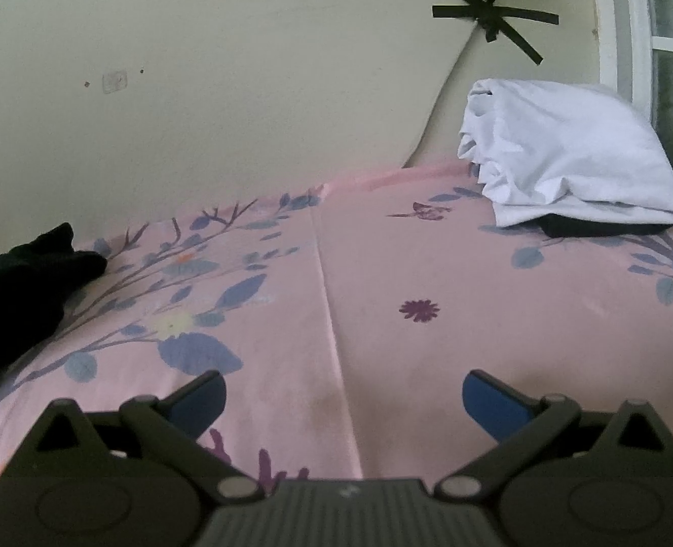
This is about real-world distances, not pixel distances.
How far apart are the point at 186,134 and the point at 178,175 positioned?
58mm

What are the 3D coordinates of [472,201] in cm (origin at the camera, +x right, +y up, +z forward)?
(16.4, 8.9, 43.9)

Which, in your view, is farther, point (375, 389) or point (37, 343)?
point (37, 343)

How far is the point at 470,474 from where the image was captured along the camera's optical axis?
0.062m

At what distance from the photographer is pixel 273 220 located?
0.464 metres

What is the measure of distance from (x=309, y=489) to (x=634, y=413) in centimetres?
8.2

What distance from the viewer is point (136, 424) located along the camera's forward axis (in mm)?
80

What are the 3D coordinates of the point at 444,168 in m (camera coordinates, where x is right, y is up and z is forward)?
(0.160, 0.159, 0.541)

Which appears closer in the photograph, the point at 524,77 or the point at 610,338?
the point at 610,338

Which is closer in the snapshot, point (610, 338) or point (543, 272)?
point (610, 338)

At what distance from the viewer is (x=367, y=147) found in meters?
0.524

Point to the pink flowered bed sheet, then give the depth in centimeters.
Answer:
[365,262], 33.2 centimeters

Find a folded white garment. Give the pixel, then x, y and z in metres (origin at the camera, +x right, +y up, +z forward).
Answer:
(568, 156), at (0.256, 0.132, 0.352)

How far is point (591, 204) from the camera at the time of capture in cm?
32.4

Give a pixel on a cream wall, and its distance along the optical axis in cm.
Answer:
(238, 65), 43.9 cm

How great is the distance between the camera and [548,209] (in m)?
0.334

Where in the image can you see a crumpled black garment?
(5, 298)

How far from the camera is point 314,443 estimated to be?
17.1cm

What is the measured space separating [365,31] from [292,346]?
436mm

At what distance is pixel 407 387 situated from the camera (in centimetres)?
19.8

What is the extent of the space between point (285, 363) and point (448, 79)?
476 mm
